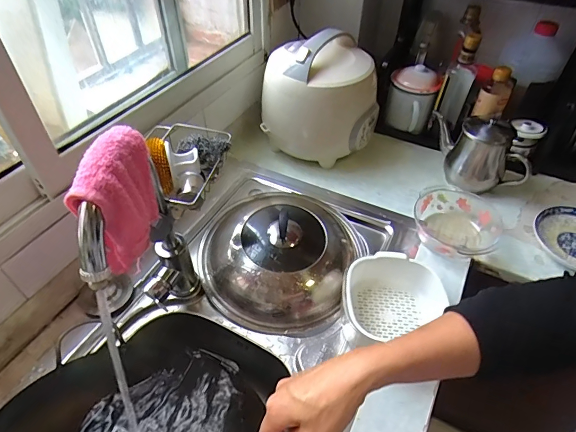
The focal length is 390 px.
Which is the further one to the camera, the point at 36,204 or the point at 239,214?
the point at 239,214

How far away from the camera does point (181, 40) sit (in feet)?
2.317

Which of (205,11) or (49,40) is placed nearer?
(49,40)

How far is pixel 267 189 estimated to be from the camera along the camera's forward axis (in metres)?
0.852

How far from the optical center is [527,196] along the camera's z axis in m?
0.840

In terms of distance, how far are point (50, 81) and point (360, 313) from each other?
23.32 inches

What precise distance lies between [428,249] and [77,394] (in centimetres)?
61.5

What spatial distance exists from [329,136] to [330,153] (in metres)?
0.042

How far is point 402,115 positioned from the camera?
92.4cm

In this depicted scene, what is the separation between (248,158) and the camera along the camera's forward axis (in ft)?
2.982

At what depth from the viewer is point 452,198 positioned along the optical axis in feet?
2.572

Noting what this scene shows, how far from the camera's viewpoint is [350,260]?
0.755 m

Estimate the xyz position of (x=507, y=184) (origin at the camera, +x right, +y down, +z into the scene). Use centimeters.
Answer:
(46.4, -6.6, 83.2)

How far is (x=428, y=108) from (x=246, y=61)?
1.402 feet

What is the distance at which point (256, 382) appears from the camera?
682mm

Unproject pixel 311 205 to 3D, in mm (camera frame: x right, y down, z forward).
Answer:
(45, -21, 744)

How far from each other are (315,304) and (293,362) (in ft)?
0.336

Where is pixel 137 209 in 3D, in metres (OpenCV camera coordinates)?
(-0.148, -0.006, 0.386)

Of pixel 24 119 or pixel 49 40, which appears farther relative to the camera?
pixel 49 40

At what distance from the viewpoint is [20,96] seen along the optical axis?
1.584 feet

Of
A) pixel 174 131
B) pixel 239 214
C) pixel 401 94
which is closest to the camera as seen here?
pixel 174 131

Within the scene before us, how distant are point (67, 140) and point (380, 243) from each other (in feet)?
1.855

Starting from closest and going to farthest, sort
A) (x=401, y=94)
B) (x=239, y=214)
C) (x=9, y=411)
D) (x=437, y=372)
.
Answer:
(x=437, y=372) < (x=9, y=411) < (x=239, y=214) < (x=401, y=94)
